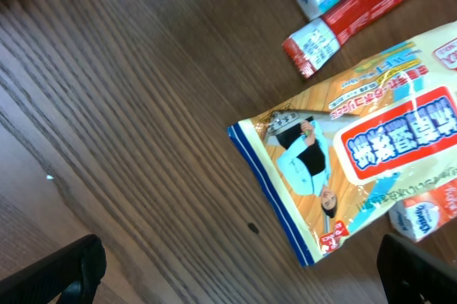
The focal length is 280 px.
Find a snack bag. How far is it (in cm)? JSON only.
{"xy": [398, 127], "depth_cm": 20.6}
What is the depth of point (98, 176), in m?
0.212
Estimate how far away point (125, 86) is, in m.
0.200
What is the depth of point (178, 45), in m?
0.199
